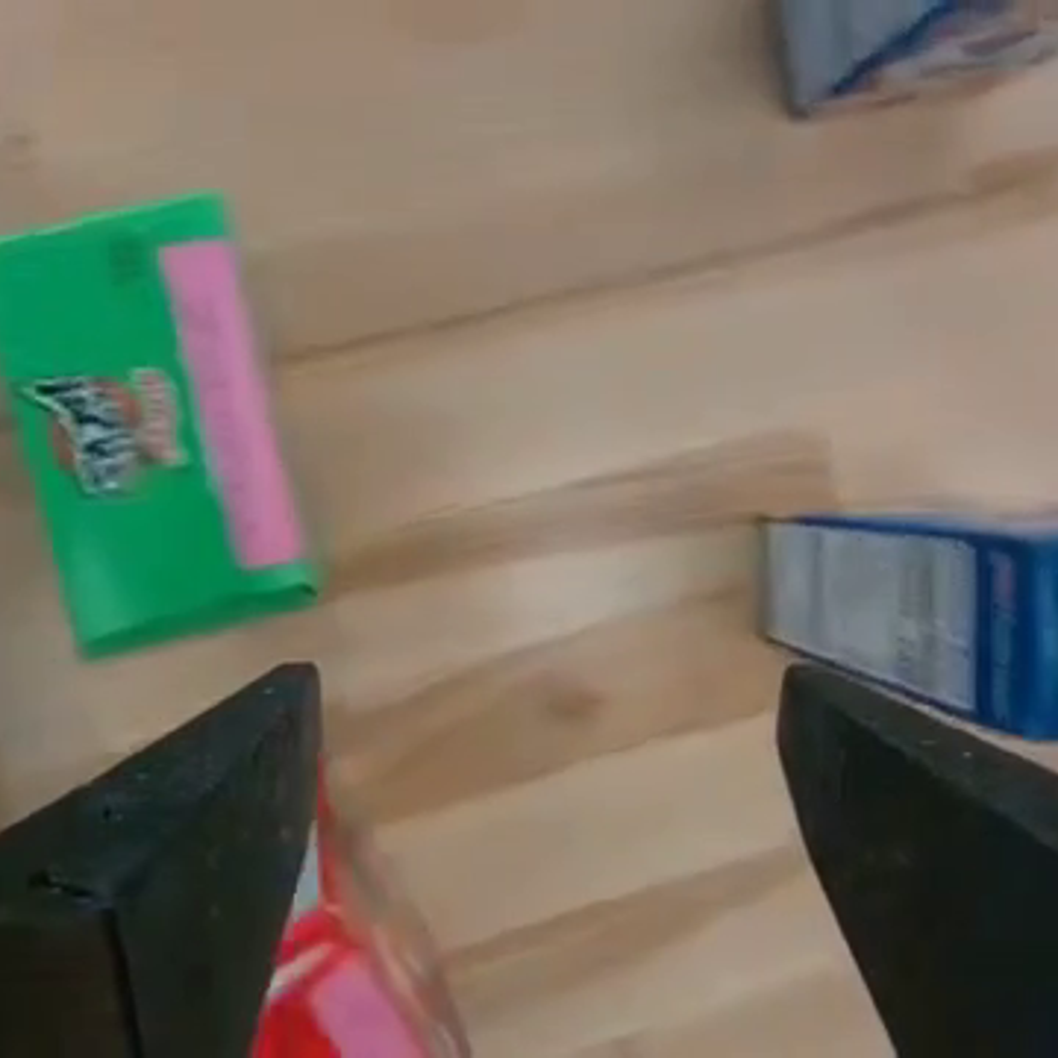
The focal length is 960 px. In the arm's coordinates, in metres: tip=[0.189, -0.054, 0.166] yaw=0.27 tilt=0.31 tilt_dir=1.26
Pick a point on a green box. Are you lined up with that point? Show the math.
Green box: at (145, 418)
Spot straight below the gripper: (400, 549)
Offset right in the image ≈ -0.053 m
Offset up in the image ≈ 0.034 m
Image right, in the arm's axes = (cos(yaw), sin(yaw)) = (cos(0.27), sin(0.27)) = (0.964, 0.267)
Image up, in the arm's axes = (-sin(yaw), cos(yaw)) = (-0.267, 0.964)
Move = offset right * image right + offset up * image up = -0.053 * (0.964, 0.267) + 0.034 * (-0.267, 0.964) = (-0.060, 0.019) m
Goal = tip + move = (0.189, -0.054) + (-0.060, 0.019) = (0.129, -0.035) m
Length of the move = sqrt((-0.060)^2 + 0.019^2) = 0.063 m
Lined up (within 0.02 m)? 0.063 >= 0.02, so no
